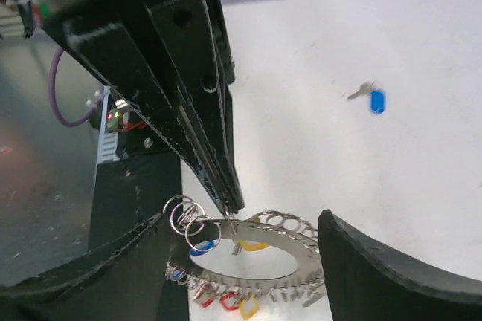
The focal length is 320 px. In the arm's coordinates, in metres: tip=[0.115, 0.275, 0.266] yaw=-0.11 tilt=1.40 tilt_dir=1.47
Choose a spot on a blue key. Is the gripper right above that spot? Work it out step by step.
Blue key: pixel (375, 99)
Going straight down, the gripper lands at: (259, 305)
Gap right in the image ≈ 0.190 m
Gap up in the image ≈ 0.309 m
Image right, in the arm's axes = (cos(yaw), sin(yaw)) = (cos(-0.11), sin(-0.11)) = (0.994, -0.110)
Image up, in the arm's axes = (-sin(yaw), cos(yaw)) = (0.110, 0.994)
Move = gap right × image right + gap up × image up = 0.190 × (0.994, -0.110) + 0.309 × (0.110, 0.994) = (0.223, 0.286) m
Goal = tip + move = (0.115, 0.275) + (0.223, 0.286) = (0.338, 0.561) m
Distance to move = √(0.223² + 0.286²) = 0.363 m
Lined up (within 0.02 m)? 0.363 ≥ 0.02, so no
